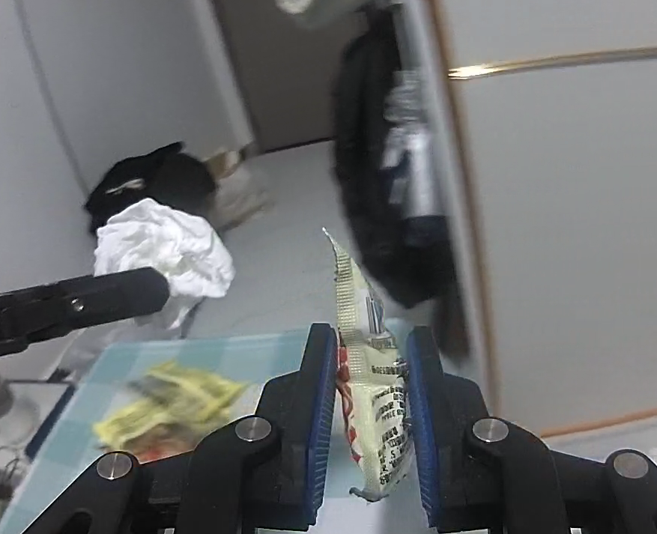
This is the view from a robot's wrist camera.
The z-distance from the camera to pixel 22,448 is 3 feet.
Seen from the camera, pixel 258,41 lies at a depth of 8 feet.
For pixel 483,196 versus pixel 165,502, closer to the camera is pixel 165,502.
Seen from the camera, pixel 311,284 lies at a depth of 5 feet.
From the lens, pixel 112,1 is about 5 feet away.
